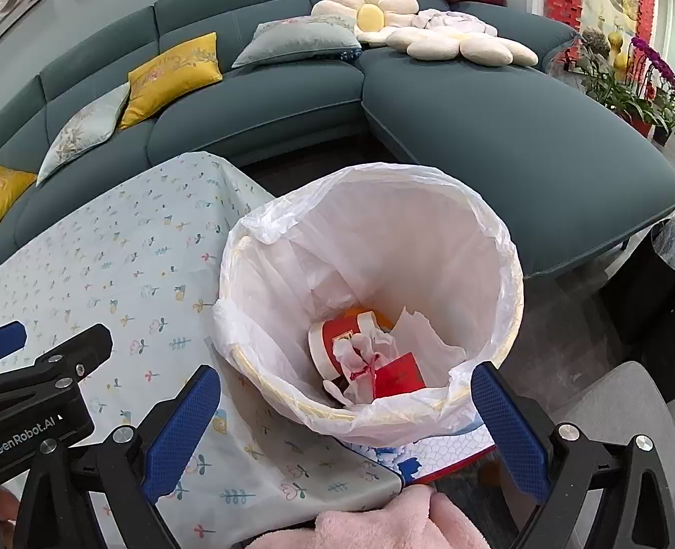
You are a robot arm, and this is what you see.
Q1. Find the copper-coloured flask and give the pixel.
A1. I don't see the copper-coloured flask anywhere in the frame.

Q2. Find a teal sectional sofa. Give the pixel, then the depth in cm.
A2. x=444, y=108, 55.7 cm

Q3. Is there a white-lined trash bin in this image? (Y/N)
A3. Y

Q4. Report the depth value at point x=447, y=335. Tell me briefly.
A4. 35.5 cm or so.

